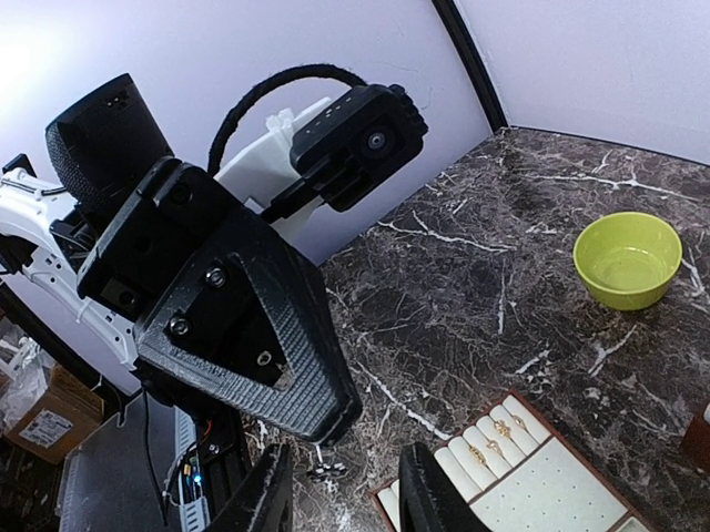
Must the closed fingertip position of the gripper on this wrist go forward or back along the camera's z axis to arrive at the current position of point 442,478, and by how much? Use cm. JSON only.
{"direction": "back", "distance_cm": 2.1}

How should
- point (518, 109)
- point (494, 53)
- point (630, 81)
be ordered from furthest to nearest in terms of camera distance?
point (518, 109) > point (494, 53) > point (630, 81)

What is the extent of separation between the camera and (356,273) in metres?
0.601

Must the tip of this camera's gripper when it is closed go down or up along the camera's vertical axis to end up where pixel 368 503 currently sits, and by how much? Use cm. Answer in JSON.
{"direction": "down", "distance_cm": 16.9}

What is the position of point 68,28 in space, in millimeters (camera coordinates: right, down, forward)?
(-445, -384, 415)

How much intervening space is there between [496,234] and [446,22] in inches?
18.64

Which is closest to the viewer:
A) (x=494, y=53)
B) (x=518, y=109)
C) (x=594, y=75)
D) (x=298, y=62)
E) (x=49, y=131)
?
(x=49, y=131)

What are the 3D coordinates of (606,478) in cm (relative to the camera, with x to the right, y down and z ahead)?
(20.0, 16.2, 21.2)

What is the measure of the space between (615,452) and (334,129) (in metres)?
0.306

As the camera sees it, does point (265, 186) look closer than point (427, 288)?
Yes

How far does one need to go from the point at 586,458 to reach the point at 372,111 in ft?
0.968

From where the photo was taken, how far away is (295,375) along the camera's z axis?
94 millimetres

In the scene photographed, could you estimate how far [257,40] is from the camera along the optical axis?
21.58 inches

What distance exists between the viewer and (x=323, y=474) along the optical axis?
0.355 m

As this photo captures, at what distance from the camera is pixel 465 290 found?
44.9 centimetres

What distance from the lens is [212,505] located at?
384 mm

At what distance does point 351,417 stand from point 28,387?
86.1 centimetres

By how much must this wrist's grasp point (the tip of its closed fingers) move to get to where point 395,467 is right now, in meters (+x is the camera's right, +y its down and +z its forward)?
(0.048, 0.138, 0.231)

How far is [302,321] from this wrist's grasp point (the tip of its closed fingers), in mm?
40

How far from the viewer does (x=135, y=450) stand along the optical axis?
1.765 feet

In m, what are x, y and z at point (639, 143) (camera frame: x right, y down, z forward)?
(0.474, -0.198, 0.461)

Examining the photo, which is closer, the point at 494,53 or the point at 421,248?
the point at 421,248

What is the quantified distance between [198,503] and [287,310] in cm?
43.8

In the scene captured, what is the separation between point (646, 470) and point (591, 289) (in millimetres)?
171

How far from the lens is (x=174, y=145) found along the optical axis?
22.22 inches

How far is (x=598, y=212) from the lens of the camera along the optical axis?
1.353 feet

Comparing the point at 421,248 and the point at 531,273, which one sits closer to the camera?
the point at 531,273
